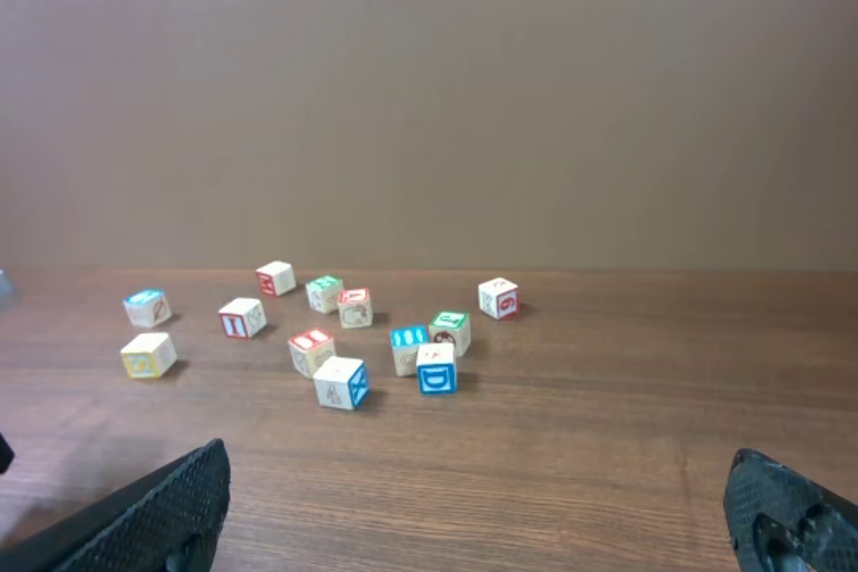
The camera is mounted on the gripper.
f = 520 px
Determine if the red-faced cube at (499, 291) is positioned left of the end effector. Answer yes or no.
no

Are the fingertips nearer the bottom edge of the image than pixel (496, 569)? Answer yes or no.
no

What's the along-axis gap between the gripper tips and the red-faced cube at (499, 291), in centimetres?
39.1 cm

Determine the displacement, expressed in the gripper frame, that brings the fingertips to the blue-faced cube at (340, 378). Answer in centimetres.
left: 10.7 cm / down: 15.9 cm / forward: 25.7 cm

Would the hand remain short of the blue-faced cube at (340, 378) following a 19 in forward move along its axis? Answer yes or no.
no

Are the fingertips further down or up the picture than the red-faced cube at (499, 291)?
down

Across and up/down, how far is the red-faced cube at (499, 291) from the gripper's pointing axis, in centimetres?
right: 1.8 cm / down: 14.8 cm

